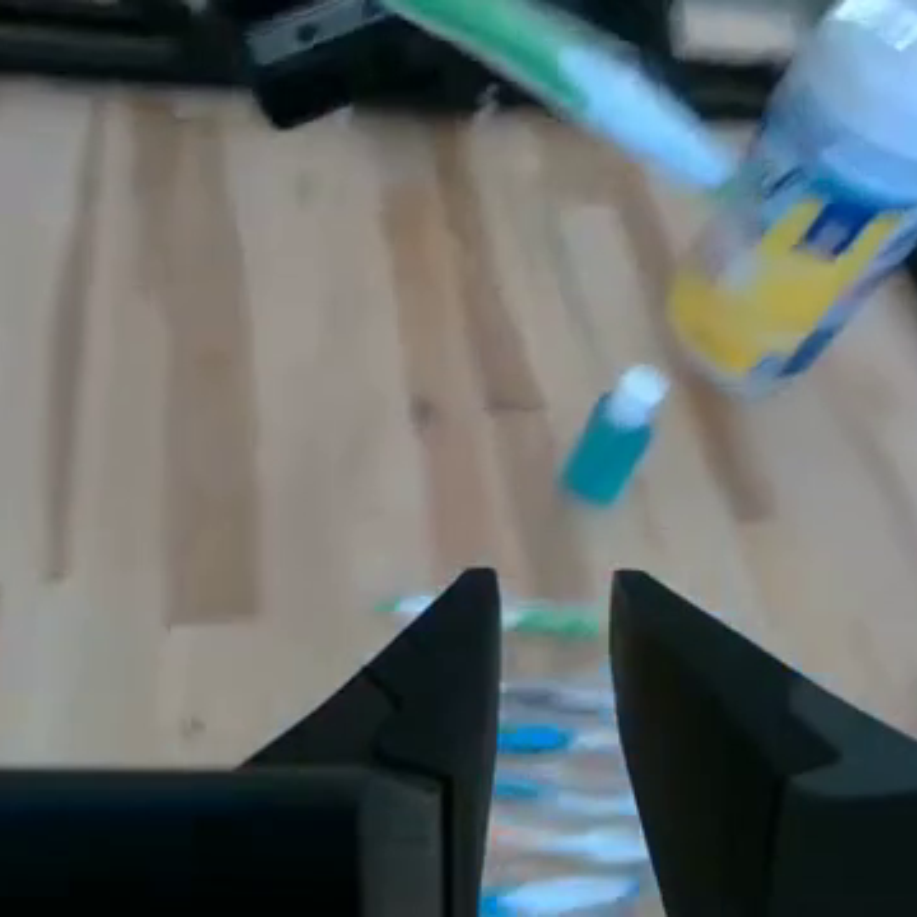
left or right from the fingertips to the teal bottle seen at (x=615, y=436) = right
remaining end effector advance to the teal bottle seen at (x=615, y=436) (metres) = 0.31
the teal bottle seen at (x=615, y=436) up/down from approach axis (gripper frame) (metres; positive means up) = -0.08
